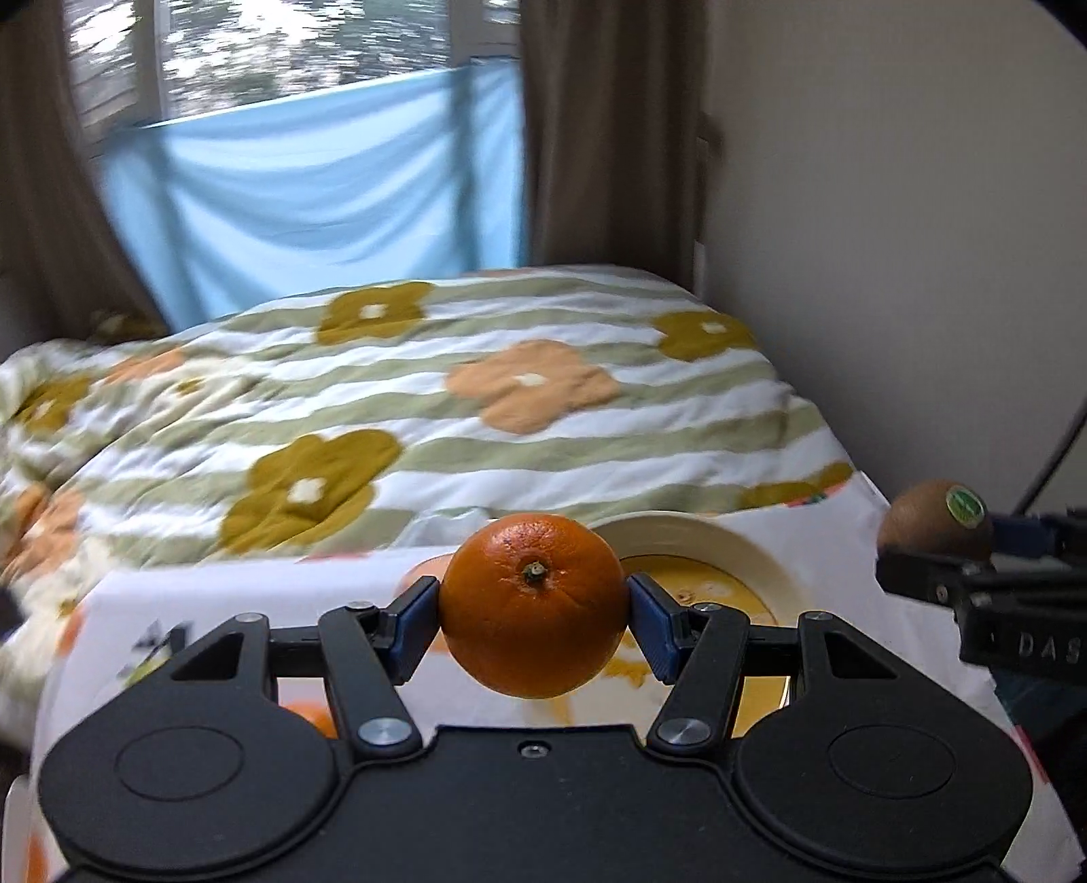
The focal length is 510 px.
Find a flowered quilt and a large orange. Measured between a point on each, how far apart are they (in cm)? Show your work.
Flowered quilt: pixel (326, 421), depth ≈ 79.3 cm
Large orange: pixel (534, 599), depth ≈ 11.9 cm
Difference in the image plane ≈ 36.5 cm
Depth difference = 79.3 − 11.9 = 67.4 cm
Total distance = √(difference in the image plane² + depth difference²) = √(36.5² + 67.4²) = 76.6 cm
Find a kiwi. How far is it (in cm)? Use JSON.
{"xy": [937, 516], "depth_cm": 14.8}
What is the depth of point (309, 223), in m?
1.270
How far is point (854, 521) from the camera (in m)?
0.367
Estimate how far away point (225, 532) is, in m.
0.630
